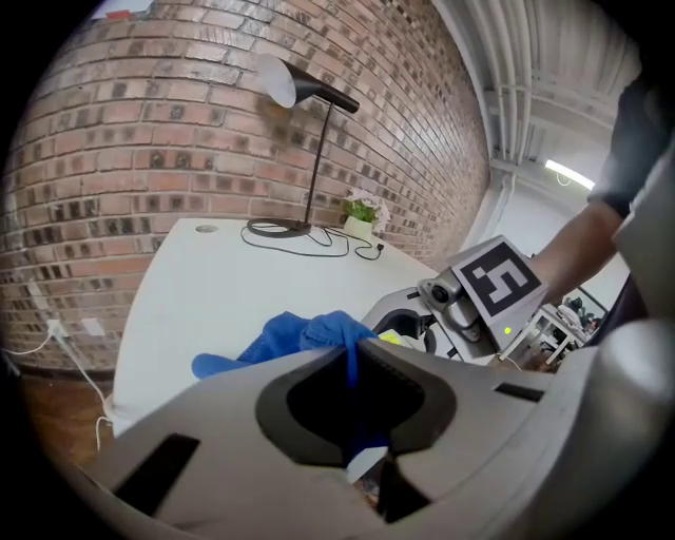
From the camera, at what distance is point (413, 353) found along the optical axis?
0.260 ft

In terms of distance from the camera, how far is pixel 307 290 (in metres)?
0.260

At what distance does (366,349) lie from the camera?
9.3 centimetres

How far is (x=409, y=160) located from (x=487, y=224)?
2883 millimetres

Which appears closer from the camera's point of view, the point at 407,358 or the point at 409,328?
the point at 407,358

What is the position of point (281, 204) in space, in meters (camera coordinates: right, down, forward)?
(-0.238, -0.208, 0.506)

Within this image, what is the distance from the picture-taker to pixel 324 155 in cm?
50.4

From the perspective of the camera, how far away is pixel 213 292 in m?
0.178

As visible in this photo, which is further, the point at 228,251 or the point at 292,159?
the point at 292,159

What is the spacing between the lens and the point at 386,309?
168mm

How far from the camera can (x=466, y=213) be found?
2.073 meters

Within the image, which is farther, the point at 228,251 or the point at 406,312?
the point at 228,251

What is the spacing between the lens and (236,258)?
0.264m

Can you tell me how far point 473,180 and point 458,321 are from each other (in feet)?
7.995

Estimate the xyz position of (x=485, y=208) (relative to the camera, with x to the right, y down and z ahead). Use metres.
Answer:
(2.699, -1.110, 2.495)

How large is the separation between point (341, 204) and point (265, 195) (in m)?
0.316

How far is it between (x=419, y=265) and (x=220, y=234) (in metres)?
0.667
